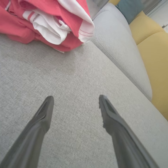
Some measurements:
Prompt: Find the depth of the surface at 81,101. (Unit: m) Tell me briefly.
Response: In camera coordinates, the surface at 81,101 has a depth of 0.195 m.

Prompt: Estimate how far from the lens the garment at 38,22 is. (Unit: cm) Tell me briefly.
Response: From the viewpoint of this photo, the garment at 38,22 is 15.1 cm away.

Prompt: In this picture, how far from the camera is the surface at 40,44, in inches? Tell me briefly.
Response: Seen from the camera, the surface at 40,44 lies at a depth of 7.8 in.

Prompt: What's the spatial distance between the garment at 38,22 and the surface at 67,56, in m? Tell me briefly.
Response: The Euclidean distance from the garment at 38,22 to the surface at 67,56 measures 0.092 m.

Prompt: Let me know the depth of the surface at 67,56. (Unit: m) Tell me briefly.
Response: The distance between the lens and the surface at 67,56 is 0.235 m.

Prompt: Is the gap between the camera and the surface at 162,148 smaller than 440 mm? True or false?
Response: true

